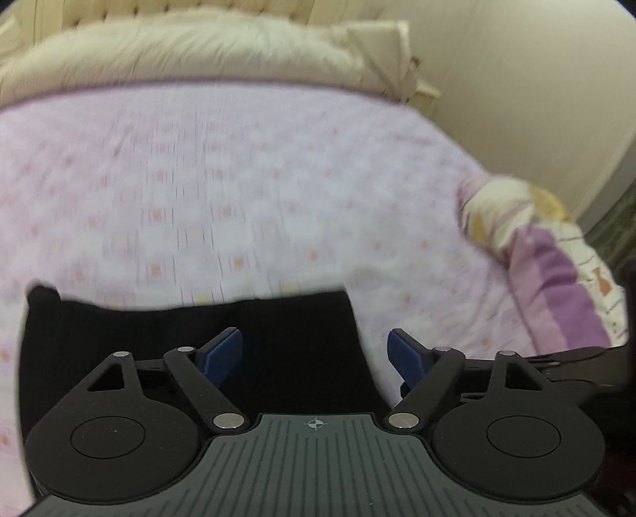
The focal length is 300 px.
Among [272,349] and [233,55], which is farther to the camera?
[233,55]

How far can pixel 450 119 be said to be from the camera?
4.696 ft

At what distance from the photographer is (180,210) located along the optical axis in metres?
0.289

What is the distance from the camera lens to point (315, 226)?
12.91 inches

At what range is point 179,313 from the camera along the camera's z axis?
8.43 inches

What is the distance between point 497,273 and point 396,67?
0.668 metres

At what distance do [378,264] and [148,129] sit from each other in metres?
0.407

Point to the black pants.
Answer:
[190, 341]

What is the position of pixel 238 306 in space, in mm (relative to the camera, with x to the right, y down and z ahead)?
(-64, 36, 233)

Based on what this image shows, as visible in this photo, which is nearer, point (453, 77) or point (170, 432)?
point (170, 432)

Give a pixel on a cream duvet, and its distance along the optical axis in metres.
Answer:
(179,52), 0.541 metres

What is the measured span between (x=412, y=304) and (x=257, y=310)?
0.523ft

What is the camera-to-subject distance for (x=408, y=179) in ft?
1.551

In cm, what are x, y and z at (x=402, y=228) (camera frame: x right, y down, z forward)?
(11.2, -4.4, 37.3)

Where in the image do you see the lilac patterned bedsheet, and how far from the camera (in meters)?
[238, 179], 0.349 meters

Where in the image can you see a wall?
(536, 80)

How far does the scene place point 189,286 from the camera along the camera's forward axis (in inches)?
9.22

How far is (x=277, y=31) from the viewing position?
0.661 m

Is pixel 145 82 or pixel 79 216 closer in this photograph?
pixel 79 216

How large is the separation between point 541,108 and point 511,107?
0.566 ft

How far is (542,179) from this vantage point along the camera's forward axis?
1.044 metres
